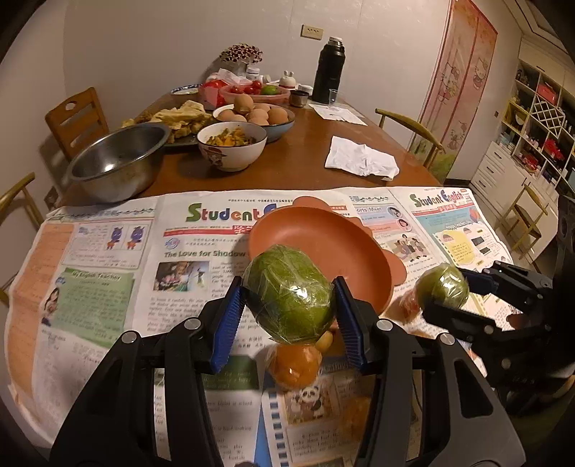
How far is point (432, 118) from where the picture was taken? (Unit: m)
1.375 meters
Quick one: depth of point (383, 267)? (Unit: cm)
21.7 centimeters
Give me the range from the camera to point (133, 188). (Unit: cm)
25.6 centimeters
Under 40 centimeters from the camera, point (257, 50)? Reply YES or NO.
NO
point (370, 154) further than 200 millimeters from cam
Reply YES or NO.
YES
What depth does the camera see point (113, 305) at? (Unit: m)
0.163 meters
